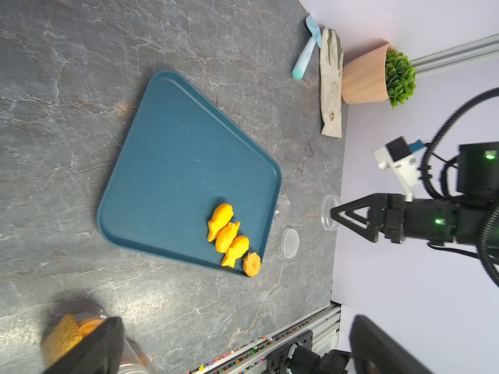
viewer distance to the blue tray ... 33.2cm
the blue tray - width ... 22.0cm
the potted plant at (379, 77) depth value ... 58.5cm
